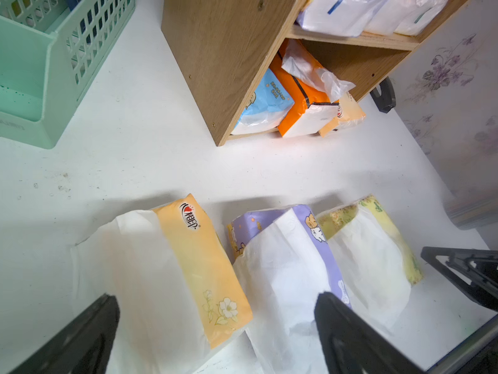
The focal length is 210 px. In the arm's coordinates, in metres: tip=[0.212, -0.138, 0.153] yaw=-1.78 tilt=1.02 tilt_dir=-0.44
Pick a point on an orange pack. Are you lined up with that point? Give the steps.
Orange pack: at (312, 112)
Spot straight below the gripper: (179, 306)
Error right in the picture ~ 0.176 m
Error up in the picture ~ 0.242 m
Picture right, in the arm's axes = (cos(yaw), sin(yaw)) = (cos(-1.78), sin(-1.78)) = (-0.208, -0.978)
Picture up, in the arm's axes = (-sin(yaw), cos(yaw)) = (0.978, -0.208)
Move = error right * picture right + error up * picture up = 0.176 * (-0.208, -0.978) + 0.242 * (0.978, -0.208) = (0.200, -0.222) m
New position = tip + move = (0.212, -0.138) + (0.200, -0.222) = (0.412, -0.360) m
Length of the move = sqrt(0.200**2 + (-0.222)**2) = 0.299 m
Lined up (within 0.02 m)? 0.299 >= 0.02, so no
